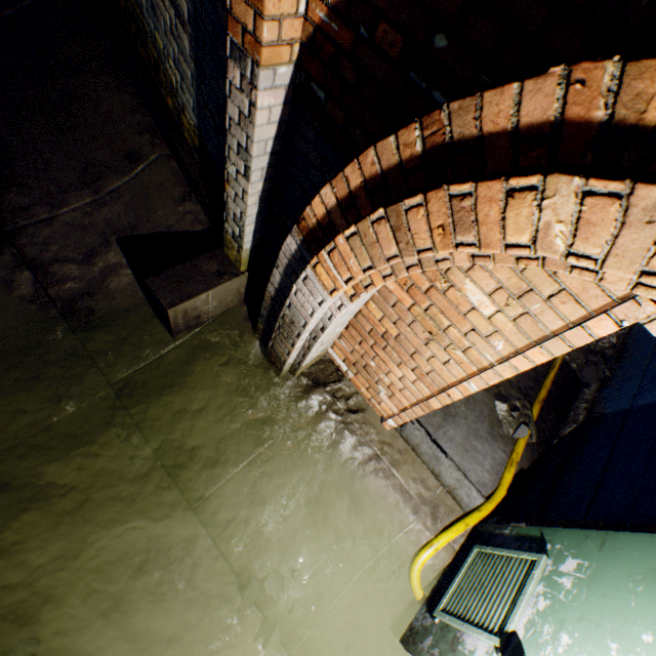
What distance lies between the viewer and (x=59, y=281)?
105 inches

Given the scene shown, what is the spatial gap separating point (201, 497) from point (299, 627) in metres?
1.20

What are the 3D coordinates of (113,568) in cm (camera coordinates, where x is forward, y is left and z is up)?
(238, 156, -175)

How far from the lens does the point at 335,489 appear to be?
9.20ft

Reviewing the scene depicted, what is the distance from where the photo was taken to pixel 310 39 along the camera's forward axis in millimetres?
1462

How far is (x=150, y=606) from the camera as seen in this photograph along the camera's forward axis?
92.5 inches

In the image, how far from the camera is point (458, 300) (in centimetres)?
179

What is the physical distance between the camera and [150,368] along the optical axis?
2.95m

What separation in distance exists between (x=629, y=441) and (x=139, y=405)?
167 inches

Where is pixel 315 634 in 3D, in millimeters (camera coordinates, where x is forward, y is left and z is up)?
(2443, 95, -2287)

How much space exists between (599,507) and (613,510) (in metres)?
0.12

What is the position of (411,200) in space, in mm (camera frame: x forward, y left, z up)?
(1129, -288, 439)

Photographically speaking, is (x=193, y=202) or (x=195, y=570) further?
(x=193, y=202)

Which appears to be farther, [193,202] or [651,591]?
[193,202]

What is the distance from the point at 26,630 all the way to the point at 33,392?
1.58 m

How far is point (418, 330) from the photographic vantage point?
2.12m

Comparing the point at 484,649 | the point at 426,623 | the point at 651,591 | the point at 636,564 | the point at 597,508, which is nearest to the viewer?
the point at 651,591

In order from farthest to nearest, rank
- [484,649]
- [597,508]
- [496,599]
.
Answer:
[597,508]
[496,599]
[484,649]

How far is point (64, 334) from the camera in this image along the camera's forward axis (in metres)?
2.75

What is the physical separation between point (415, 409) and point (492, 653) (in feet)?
4.49

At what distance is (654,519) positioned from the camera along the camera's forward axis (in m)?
2.13

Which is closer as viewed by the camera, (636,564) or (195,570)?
(636,564)

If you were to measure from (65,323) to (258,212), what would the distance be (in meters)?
1.94
